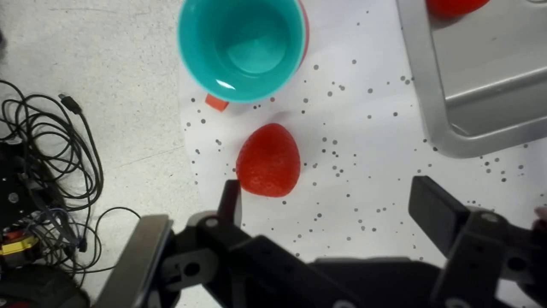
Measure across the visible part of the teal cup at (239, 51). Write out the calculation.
True size ≈ 4.9 cm
Edges: (179, 51), (305, 51)
Apparent size = 305 − 179 = 126 px
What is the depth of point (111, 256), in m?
0.907
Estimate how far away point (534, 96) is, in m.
0.222
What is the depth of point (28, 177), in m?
0.802
